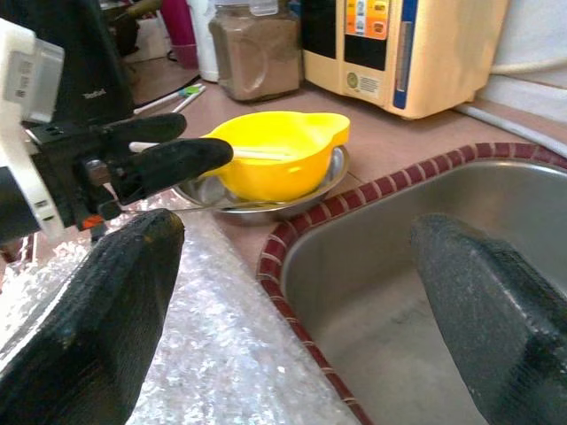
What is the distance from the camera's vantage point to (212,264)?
0.691ft

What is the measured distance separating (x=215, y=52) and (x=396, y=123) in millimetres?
302

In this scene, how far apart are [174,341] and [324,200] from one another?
7.26 inches

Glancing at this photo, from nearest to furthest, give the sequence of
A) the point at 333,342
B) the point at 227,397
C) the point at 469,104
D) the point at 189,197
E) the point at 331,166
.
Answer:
the point at 227,397 < the point at 189,197 < the point at 331,166 < the point at 333,342 < the point at 469,104

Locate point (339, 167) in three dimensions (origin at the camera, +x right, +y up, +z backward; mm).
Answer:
(51, 35, -314)

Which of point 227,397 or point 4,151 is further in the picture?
point 4,151

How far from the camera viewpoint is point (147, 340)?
74mm

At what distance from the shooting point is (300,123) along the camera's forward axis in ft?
1.115

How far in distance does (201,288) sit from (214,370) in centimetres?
5.0

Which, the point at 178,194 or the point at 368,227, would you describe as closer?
the point at 178,194

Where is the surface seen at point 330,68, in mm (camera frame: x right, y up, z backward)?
(67, 189, -479)

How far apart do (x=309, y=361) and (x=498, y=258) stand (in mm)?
124

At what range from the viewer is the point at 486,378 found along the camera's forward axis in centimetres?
6.8

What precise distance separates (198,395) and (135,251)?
0.355 ft

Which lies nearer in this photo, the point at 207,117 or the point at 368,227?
the point at 368,227

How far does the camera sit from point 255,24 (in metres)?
0.470

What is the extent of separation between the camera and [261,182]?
0.277 meters

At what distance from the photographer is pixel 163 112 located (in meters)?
0.542

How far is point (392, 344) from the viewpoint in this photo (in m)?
0.380

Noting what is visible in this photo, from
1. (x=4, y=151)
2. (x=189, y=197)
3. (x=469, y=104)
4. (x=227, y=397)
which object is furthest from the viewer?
(x=469, y=104)

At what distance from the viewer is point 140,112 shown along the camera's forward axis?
531mm

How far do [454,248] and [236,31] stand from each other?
476mm

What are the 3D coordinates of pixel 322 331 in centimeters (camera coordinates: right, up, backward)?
(4.3, -13.2, -37.2)
